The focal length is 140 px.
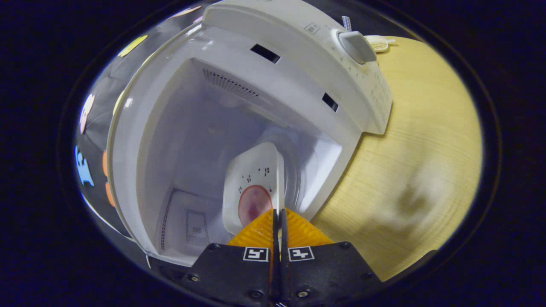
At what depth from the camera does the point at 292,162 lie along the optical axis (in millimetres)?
200

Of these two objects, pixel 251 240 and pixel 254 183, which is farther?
pixel 254 183

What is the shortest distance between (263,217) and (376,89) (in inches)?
7.53

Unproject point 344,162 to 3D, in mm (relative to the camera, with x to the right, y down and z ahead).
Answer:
(89, 7, 155)

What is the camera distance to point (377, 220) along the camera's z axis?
4.28 inches

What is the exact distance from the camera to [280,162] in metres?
0.158

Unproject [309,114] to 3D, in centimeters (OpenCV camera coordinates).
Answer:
(3.1, -4.3, 11.3)

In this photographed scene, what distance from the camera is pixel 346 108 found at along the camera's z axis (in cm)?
12.0

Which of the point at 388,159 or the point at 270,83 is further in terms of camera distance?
the point at 388,159

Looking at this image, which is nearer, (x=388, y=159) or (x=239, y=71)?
(x=239, y=71)

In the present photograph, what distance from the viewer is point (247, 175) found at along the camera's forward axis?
0.197 m

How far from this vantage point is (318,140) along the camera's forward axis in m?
0.175

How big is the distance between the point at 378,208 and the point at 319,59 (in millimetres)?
182

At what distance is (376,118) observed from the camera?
0.113m

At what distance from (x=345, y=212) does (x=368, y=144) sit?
112mm

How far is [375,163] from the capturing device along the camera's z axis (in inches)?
5.59

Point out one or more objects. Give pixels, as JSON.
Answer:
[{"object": "white microwave oven", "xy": [222, 111]}]
